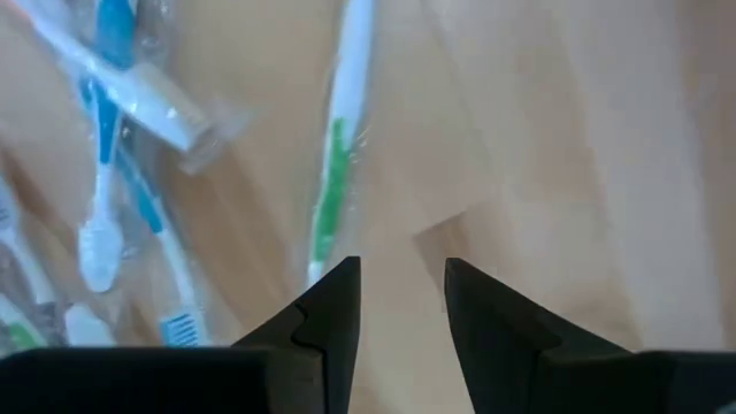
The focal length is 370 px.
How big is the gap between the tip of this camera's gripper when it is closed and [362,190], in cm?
5.8

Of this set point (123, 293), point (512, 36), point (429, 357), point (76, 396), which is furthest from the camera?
point (429, 357)

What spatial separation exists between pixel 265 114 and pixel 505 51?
0.098 meters

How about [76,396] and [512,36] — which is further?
[512,36]

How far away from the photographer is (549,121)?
15.6cm

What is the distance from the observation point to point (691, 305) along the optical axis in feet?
0.633

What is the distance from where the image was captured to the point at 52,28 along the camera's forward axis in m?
0.119

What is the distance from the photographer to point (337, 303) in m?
0.074

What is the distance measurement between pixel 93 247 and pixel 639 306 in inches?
9.93

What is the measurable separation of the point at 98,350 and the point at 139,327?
0.531 ft

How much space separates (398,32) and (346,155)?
5.1cm

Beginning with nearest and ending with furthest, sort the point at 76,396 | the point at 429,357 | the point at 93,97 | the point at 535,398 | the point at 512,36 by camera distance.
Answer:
the point at 76,396
the point at 535,398
the point at 93,97
the point at 512,36
the point at 429,357

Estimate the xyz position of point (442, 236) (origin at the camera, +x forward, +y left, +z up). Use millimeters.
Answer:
(169, -34, -13)

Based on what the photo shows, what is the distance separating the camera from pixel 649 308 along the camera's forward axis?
192 millimetres

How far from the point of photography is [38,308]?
0.510 ft

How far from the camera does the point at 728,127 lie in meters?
0.164

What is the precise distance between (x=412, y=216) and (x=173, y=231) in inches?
4.03

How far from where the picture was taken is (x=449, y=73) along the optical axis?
0.481 ft

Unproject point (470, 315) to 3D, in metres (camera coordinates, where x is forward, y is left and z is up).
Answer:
(0.084, -0.024, -0.024)

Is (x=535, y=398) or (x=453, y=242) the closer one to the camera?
(x=535, y=398)

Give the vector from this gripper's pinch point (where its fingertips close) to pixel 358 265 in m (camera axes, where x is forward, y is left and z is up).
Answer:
(-0.012, 0.013, 0.004)

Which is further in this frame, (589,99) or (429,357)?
(429,357)

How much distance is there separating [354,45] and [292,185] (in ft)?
0.198

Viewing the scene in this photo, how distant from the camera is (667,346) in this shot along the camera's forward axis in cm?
20.1

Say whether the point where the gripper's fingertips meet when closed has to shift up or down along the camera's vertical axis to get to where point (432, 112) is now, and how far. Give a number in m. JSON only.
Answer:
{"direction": "up", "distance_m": 0.057}

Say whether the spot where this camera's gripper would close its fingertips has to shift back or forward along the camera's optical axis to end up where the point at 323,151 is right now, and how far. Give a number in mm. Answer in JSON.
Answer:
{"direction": "forward", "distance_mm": 43}

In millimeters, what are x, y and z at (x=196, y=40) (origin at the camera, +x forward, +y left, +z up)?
(136, 62, 61)
